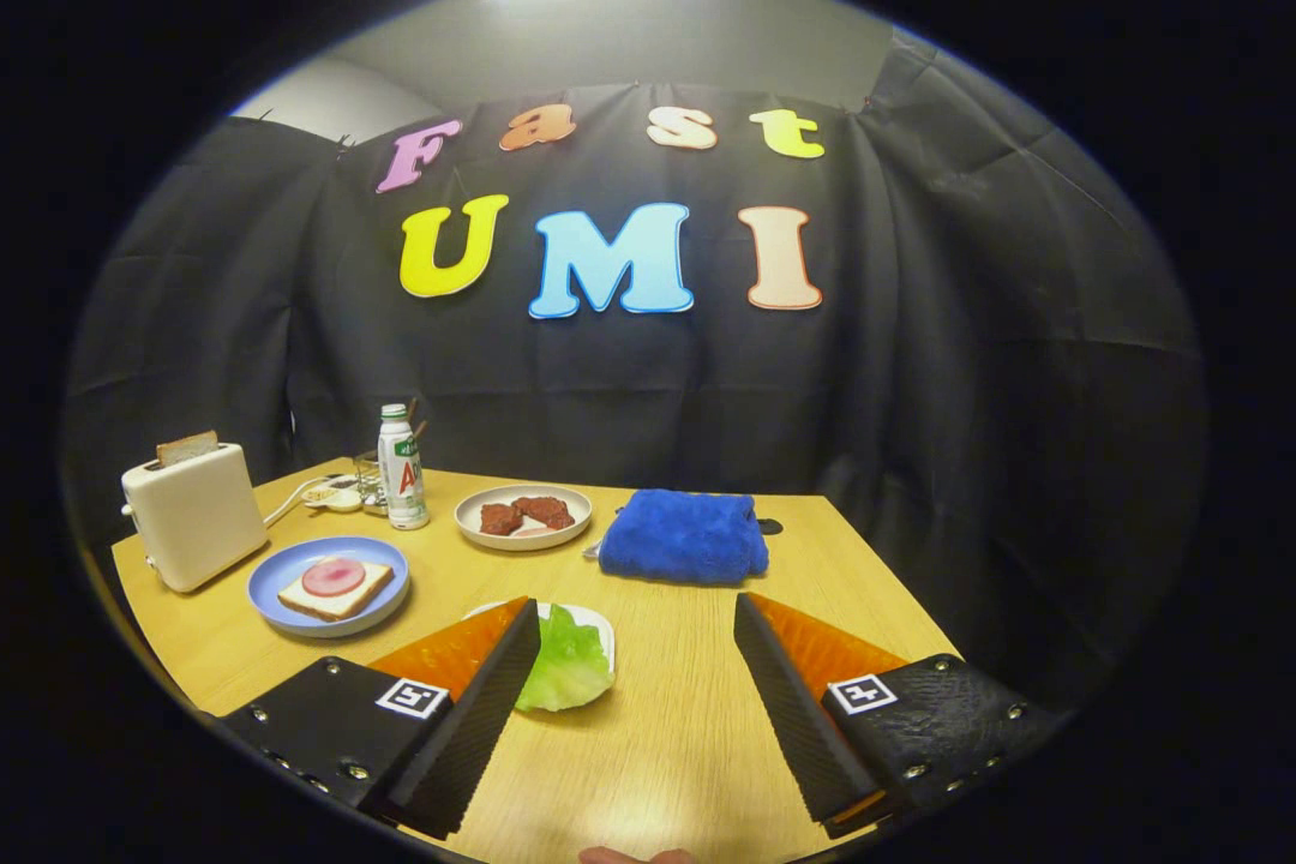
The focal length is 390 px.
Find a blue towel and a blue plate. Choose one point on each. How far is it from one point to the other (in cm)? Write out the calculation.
Blue towel: at (685, 538), depth ≈ 40.3 cm
Blue plate: at (370, 550), depth ≈ 37.1 cm
Gap in the image plane ≈ 38.0 cm
Depth gap = 40.3 - 37.1 = 3.2 cm
Straight-line distance = √(gap in the image plane² + depth gap²) = √(38.0² + 3.2²) = 38.1 cm
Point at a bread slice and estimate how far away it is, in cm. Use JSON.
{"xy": [339, 607], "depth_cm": 24.5}
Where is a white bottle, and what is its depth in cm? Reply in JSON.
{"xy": [397, 445], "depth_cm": 47.5}
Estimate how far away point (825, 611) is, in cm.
31.9
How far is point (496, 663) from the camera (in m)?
0.089
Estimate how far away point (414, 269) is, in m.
0.776
